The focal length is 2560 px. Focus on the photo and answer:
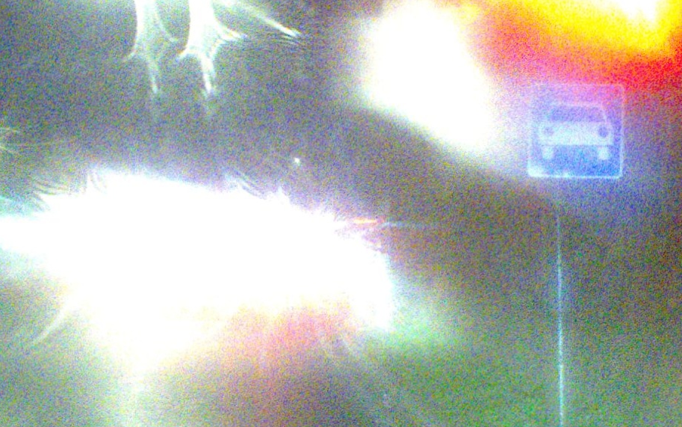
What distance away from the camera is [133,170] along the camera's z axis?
253 feet

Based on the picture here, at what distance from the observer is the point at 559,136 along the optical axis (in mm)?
16398

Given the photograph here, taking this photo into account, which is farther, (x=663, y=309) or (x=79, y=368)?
(x=79, y=368)

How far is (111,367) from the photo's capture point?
252 feet

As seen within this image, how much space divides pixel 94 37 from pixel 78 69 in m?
1.08

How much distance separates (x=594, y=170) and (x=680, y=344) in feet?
3.99

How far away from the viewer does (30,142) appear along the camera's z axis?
76.7 metres

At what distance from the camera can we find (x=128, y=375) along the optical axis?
76935 mm

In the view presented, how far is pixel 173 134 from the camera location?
7718cm

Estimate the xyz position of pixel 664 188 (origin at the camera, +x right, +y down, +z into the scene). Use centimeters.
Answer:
(205, -15, 1640)

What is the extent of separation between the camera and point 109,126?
76.8m

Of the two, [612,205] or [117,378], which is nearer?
[612,205]

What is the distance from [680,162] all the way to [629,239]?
1.92 feet

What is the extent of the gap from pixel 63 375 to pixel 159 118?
821 cm

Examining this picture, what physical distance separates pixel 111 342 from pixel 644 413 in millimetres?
61348

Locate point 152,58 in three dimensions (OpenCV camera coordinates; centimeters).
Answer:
(-569, -463, 7705)

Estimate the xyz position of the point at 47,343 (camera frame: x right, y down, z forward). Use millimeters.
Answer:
(-8822, 3872, 76681)

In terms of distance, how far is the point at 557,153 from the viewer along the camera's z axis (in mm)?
16408

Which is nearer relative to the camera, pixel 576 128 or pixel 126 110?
pixel 576 128

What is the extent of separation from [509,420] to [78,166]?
5939 centimetres

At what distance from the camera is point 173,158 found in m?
77.2
